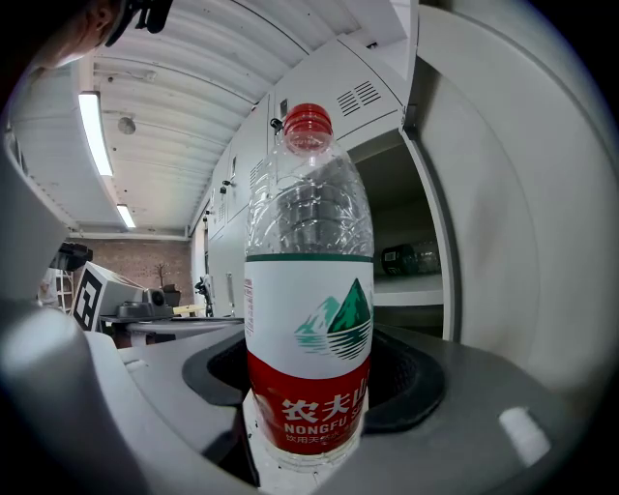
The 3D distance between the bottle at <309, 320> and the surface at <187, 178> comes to 3086 millimeters.
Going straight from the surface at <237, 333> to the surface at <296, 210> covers 74 millimeters.
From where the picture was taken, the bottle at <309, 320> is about 53 millimeters away.
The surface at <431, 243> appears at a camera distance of 326 millimeters.
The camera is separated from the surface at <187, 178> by 1926 millimeters.
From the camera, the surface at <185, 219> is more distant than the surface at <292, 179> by 3273 millimeters.
